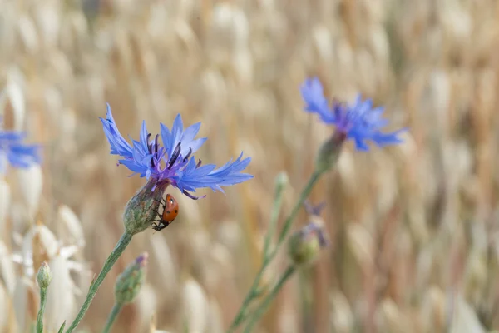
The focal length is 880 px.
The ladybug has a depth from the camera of 19.6 cm.
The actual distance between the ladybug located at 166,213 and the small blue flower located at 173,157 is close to 1.3 cm.
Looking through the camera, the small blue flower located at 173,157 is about 19.5 cm away.
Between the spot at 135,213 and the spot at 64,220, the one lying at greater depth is the spot at 64,220.
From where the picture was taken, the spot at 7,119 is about 27.1 cm away.
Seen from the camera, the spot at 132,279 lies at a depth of 21.0 cm.
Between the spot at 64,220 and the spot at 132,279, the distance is 3.4 cm.
